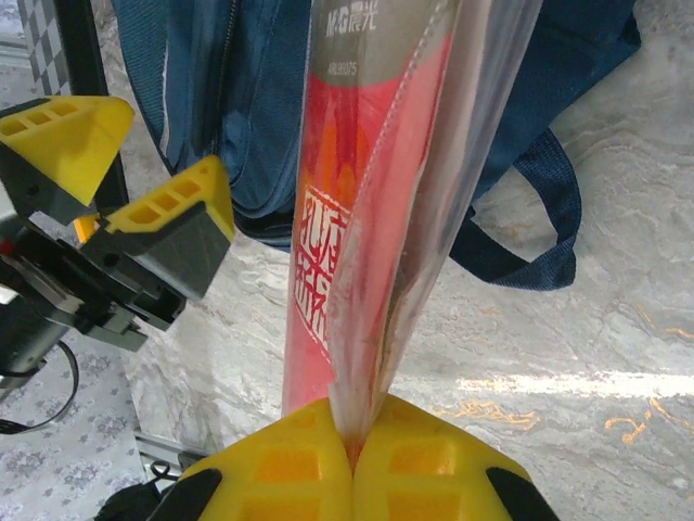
Depth comparison of the surface at (0, 269) and the red packet seen at (341, 217): the farther is the surface at (0, 269).
Looking through the camera, the surface at (342, 71) is about 85 millimetres away.
Comparing the surface at (241, 269) and the surface at (167, 237), the smaller distance from the camera belongs to the surface at (167, 237).
Relative to the camera, the surface at (174, 94) sits at a depth of 236 millimetres.
The z-distance from the camera to the surface at (371, 37) is 76 millimetres.
